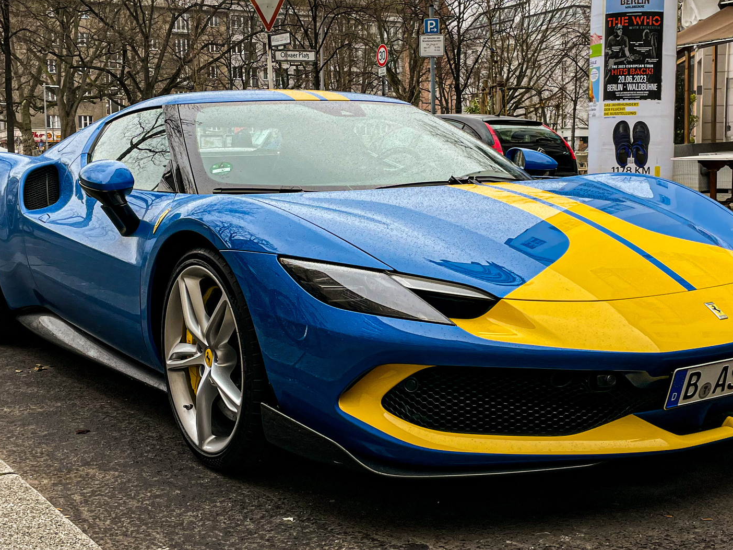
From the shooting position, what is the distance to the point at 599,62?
13.1 m

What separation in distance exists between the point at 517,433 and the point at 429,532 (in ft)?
1.18

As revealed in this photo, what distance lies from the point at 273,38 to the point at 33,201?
9007mm

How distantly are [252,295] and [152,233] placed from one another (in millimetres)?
763

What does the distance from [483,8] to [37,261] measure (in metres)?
32.3

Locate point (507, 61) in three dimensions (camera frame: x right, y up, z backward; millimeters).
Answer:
(4945, 7477, -35921)

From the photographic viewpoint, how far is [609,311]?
9.21 feet

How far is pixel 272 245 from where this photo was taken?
301cm

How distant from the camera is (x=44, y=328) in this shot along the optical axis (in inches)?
184

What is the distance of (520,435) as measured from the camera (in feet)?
9.02

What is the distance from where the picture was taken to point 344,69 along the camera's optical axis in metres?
39.7

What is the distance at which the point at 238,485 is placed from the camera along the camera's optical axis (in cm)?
323

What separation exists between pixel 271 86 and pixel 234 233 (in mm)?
8951

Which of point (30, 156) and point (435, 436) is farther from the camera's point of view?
point (30, 156)

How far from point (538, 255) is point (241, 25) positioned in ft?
122

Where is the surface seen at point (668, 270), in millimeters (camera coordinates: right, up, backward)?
(895, 13, -3059)

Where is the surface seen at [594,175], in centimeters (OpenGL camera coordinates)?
(95, 41, -426)

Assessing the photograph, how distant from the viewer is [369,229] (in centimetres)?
300

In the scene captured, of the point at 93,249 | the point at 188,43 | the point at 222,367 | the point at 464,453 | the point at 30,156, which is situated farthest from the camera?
the point at 188,43

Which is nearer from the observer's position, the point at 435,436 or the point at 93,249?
the point at 435,436

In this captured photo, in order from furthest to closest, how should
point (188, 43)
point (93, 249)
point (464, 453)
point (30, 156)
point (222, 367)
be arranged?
point (188, 43) > point (30, 156) > point (93, 249) > point (222, 367) > point (464, 453)

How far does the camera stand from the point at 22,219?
15.8ft

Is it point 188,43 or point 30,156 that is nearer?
point 30,156
